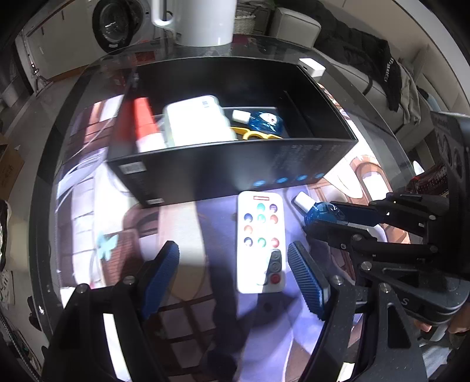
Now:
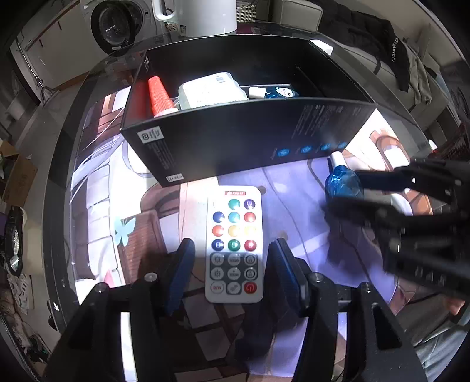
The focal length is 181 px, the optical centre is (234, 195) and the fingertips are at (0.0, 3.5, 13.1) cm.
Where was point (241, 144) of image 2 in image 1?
[219, 176]
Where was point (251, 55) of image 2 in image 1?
[240, 77]
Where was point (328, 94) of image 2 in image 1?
[310, 124]
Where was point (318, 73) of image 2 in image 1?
[305, 101]
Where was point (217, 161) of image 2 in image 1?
[196, 188]
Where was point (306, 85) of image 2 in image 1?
[292, 110]
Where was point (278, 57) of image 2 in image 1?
[267, 81]
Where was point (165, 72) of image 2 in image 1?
[153, 91]
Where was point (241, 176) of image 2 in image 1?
[218, 202]
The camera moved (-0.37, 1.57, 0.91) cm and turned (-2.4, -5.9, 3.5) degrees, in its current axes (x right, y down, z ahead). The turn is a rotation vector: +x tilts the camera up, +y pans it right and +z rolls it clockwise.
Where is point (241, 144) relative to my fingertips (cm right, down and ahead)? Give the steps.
In image 1: (219, 176)
Lens distortion: small
Corrected for the turn = (219, 176) rotated by (2.4, 5.9, -3.5) degrees = (236, 169)
Disparity in y = 169 - 144 = 25 px
Pixels from centre = 169 - 195 = -26 px
Depth = (focal length * move down - pixels from centre * move ahead) / disparity = (181 * 1.57 - (-26) * 0.91) / 25 = (284.17 - (-23.66)) / 25 = 307.83 / 25 = 12.3 cm
Right of the camera = (x - centre x) * depth / focal length = (241 - 234) * 12.3 / 181 = 0.5 cm
Down from the camera = (y - centre y) * depth / focal length = (144 - 195) * 12.3 / 181 = -3.5 cm
From the fingertips = (right, down, depth) - fingertips = (0.5, -3.5, 12.3) - (0.0, 3.5, 13.1) = (0.5, -7.0, -0.8) cm
Between the fingers? no
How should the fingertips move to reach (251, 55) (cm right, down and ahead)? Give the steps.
In image 1: (240, 77)
Lens distortion: too large to triangulate
Depth: about 15.3 cm
Right of the camera: about 1.9 cm
Down from the camera: about -15.2 cm
From the fingertips = (right, down, depth) - fingertips = (1.9, -15.2, 15.3) - (0.0, 3.5, 13.1) = (1.9, -18.7, 2.2) cm
Between the fingers? no
